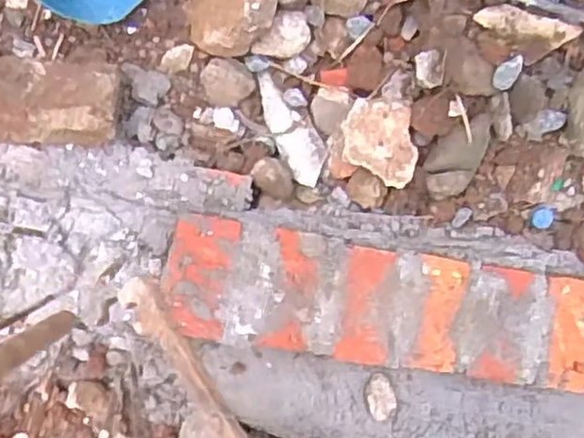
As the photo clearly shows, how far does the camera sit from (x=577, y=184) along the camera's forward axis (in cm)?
99.2

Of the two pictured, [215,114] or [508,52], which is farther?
[215,114]

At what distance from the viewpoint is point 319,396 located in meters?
1.00

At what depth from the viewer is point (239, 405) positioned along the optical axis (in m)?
0.98

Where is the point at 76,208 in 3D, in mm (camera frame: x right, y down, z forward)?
(-282, -14, 919)

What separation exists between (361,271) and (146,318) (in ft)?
1.28

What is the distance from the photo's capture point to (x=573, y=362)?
3.166 ft

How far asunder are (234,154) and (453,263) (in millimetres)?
349

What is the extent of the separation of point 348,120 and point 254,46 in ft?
0.55

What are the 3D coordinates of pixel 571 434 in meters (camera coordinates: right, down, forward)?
(0.420, 0.324, 1.040)

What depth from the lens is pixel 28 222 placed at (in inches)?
35.06

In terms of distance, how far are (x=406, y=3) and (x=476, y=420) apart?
1.992ft

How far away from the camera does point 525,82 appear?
0.90 meters

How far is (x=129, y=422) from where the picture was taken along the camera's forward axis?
954 mm

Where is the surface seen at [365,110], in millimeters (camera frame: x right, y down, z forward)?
(100, -146, 942)

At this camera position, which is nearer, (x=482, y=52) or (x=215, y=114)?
(x=482, y=52)

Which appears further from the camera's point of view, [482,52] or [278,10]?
[278,10]

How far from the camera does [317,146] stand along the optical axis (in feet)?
3.29

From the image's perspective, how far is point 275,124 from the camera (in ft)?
3.28

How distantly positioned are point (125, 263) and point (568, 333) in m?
0.61

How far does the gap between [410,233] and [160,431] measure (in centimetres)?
44.7
